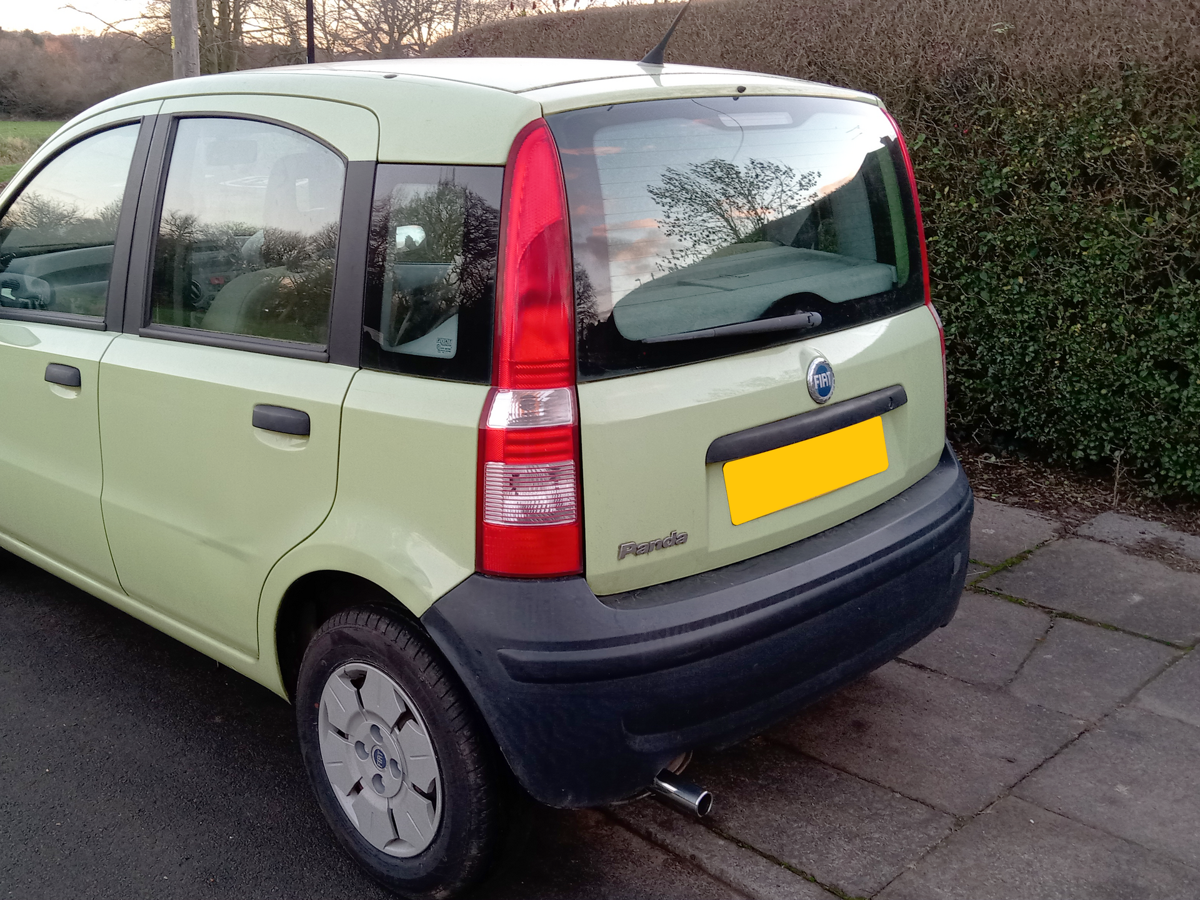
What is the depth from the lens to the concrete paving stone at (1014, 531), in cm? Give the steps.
Opposite edges: (971, 526), (1059, 526)
Real size parallel to the image plane ≈ 35.8 cm
Size in the image = 1059 − 971 = 88 px
Focal length ≈ 1130 px
Distance from the camera = focal length × real size / size in the image = 1130 × 35.8 / 88 = 459.7 cm
